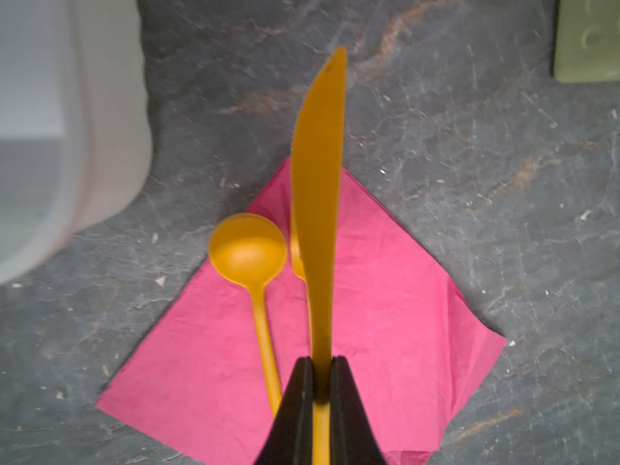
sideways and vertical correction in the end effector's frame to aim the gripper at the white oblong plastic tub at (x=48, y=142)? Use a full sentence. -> It's 13.7 cm to the left and 6.3 cm up in the gripper's frame.
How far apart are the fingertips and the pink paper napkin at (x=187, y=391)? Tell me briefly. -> It measures 12.0 cm.
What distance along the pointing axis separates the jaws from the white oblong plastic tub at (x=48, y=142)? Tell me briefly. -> Roughly 7.6 cm ahead of the tips.
